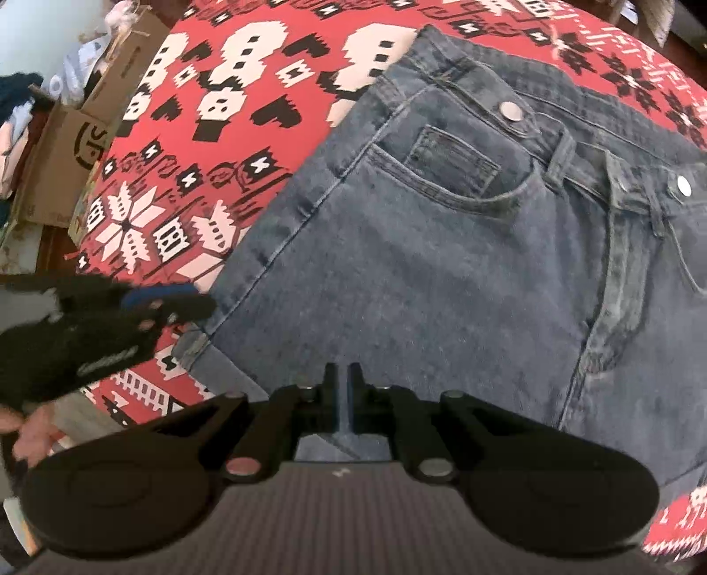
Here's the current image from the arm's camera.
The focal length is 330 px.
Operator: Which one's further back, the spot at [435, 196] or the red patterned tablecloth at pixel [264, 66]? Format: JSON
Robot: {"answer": "red patterned tablecloth at pixel [264, 66]"}
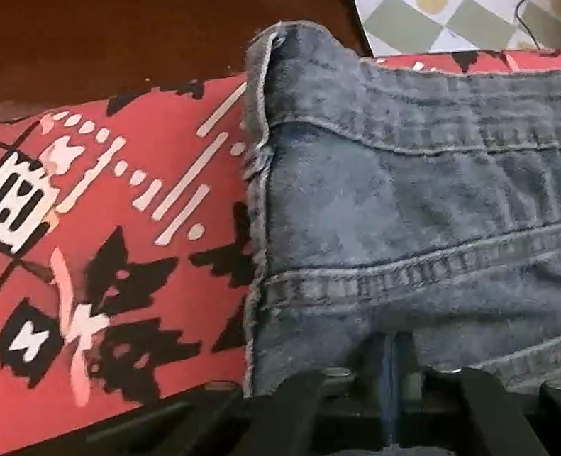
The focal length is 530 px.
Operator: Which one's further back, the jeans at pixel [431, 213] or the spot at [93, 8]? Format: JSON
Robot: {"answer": "spot at [93, 8]"}
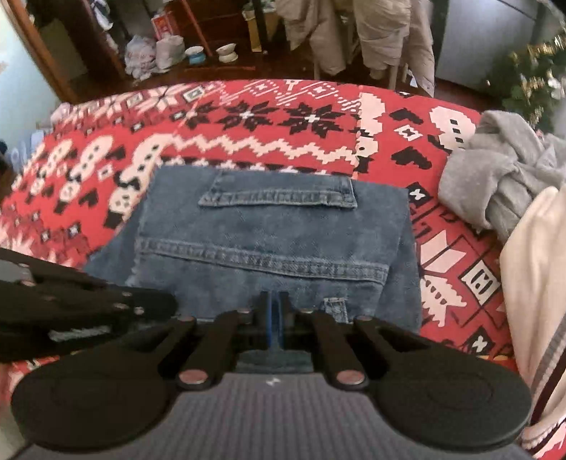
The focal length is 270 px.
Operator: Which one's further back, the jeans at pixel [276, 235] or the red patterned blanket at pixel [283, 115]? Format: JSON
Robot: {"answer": "red patterned blanket"}
